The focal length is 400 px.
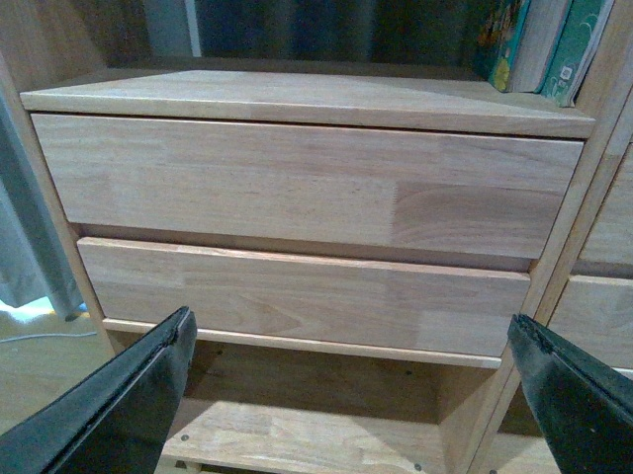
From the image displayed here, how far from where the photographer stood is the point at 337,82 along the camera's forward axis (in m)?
0.47

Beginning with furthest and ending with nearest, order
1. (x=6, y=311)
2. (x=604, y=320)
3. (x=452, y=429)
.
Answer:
(x=6, y=311), (x=452, y=429), (x=604, y=320)

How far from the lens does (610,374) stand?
0.08 m

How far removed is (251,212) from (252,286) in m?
0.10

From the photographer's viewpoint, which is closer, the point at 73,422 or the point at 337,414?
the point at 73,422

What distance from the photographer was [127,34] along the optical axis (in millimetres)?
576

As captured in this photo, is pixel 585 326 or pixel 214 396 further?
pixel 214 396

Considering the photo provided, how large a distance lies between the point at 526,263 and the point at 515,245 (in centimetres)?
3.5

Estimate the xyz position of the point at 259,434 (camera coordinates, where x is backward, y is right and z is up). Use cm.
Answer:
(-74.3, -10.7, -36.5)

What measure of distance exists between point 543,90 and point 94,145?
48.6 centimetres

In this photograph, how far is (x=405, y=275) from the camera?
45.0cm

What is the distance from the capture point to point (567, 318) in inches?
18.09

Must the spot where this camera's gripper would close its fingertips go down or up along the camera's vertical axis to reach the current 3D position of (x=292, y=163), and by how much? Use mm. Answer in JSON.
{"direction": "up", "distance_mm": 100}

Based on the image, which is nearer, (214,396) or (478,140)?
(478,140)

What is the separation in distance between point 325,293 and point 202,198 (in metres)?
0.18

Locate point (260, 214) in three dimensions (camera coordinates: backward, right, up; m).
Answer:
(-0.432, -0.061, 0.030)

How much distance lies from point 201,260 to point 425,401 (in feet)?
1.92

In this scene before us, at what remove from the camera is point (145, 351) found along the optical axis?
3.14 inches

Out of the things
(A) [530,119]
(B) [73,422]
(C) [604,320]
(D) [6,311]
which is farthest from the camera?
(D) [6,311]

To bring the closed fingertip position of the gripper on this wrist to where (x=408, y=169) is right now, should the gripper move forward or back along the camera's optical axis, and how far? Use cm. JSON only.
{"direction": "forward", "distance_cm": 28.2}

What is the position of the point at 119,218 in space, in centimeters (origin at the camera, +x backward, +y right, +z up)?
(-46.2, -23.2, 2.8)

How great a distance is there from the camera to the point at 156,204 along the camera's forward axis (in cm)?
44.3

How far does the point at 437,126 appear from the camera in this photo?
0.36 m

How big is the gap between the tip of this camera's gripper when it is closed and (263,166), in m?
0.32

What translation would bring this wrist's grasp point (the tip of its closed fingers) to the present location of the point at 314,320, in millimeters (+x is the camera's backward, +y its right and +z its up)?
(-403, -12, -79)

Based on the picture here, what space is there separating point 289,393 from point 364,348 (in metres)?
0.37

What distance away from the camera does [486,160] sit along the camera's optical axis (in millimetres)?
370
